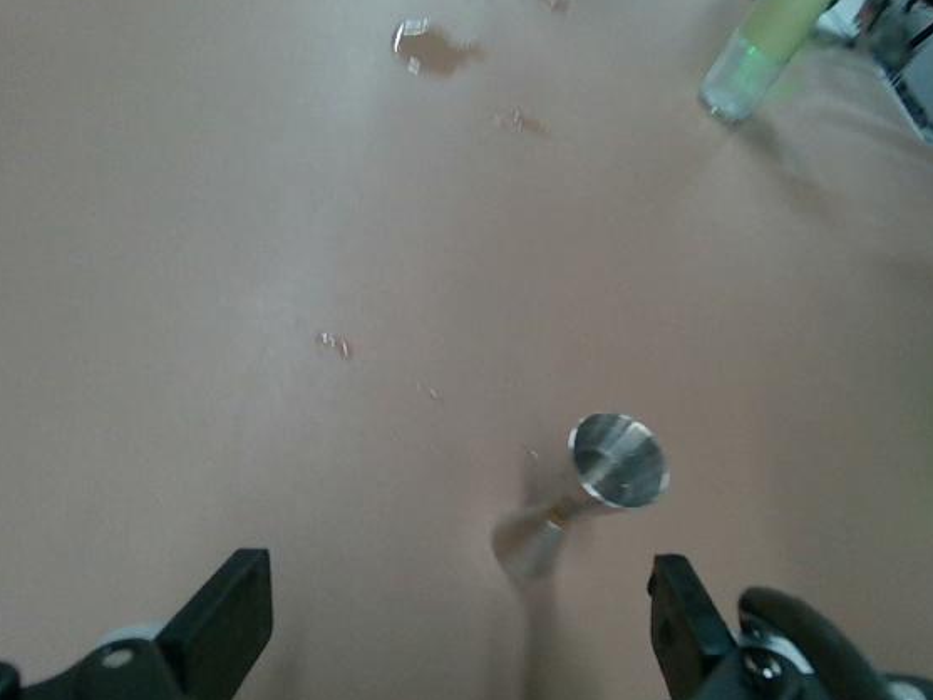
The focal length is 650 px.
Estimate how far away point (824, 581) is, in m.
0.44
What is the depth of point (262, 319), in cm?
40.7
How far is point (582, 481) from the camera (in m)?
0.30
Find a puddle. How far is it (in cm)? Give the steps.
Pixel: (424, 47)
Edge pixels: (393, 36), (465, 65)
Size in the image = √((465 - 393)² + (65 - 36)²) = 78 px
Real size ≈ 7.7 cm
Distance from the camera = focal length × real size / size in the image = 650 × 7.7 / 78 = 64.2 cm
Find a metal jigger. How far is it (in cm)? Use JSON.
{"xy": [622, 471], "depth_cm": 30.6}
